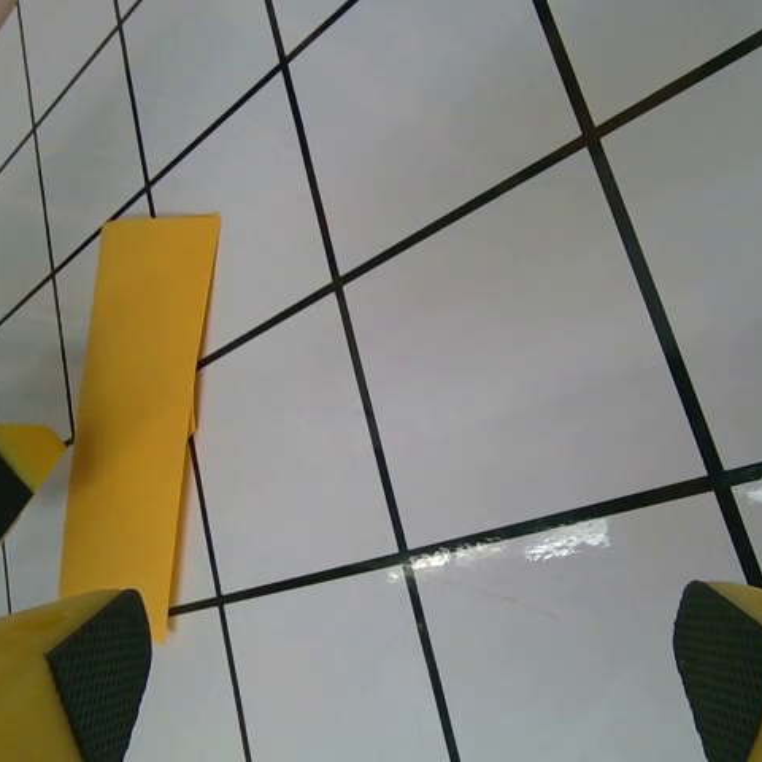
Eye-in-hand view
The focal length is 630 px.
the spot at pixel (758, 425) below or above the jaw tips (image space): above
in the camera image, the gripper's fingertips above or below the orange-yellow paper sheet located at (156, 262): below
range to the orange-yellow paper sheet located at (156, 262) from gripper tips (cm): 25.7
